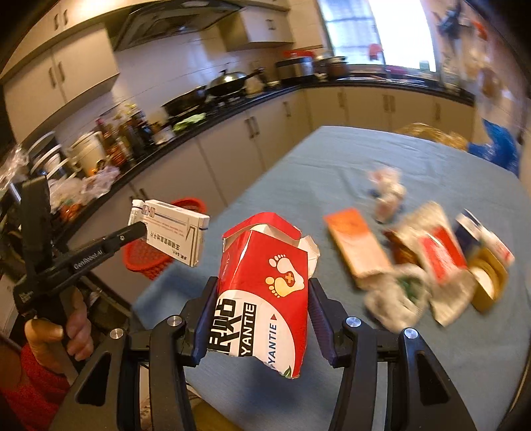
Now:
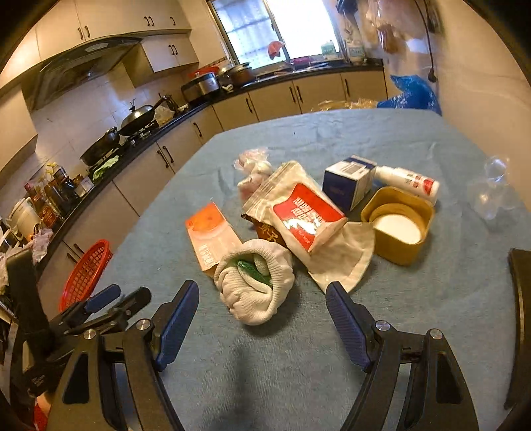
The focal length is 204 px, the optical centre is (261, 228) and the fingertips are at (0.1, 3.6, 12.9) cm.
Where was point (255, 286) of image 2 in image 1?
[405, 302]
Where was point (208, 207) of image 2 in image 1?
[349, 212]
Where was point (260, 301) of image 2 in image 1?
[409, 316]
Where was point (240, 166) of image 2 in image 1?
[374, 179]
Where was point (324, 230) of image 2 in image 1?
[453, 272]
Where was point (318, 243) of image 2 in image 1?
[447, 280]
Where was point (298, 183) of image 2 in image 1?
[440, 226]
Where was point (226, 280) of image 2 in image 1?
[388, 292]
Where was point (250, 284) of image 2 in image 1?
[402, 300]
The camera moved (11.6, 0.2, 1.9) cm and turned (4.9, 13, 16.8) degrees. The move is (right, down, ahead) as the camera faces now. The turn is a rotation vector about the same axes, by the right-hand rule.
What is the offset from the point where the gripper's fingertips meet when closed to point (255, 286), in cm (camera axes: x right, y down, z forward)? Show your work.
In image 1: (405, 302)
Lens distortion: too large to triangulate
Estimated depth ≈ 14.1 cm
Right of the camera = (x - centre x) * depth / focal length = (255 - 261) * 14.1 / 204 = -0.4 cm
Down from the camera = (y - centre y) * depth / focal length = (286 - 228) * 14.1 / 204 = 4.0 cm
Offset = (right, down, depth) - fingertips = (-0.4, 4.0, 14.1) - (0.1, 3.6, 12.9) = (-0.5, 0.4, 1.2) cm
Between the fingers? maybe
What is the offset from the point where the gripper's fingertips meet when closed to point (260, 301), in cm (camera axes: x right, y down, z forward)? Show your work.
In image 1: (409, 316)
Lens distortion: too large to triangulate
Estimated depth ≈ 13.6 cm
Right of the camera ≈ -0.1 cm
Down from the camera ≈ 5.1 cm
Offset = (right, down, depth) - fingertips = (-0.1, 5.1, 13.6) - (0.1, 3.6, 12.9) = (-0.2, 1.5, 0.7) cm
Between the fingers? maybe
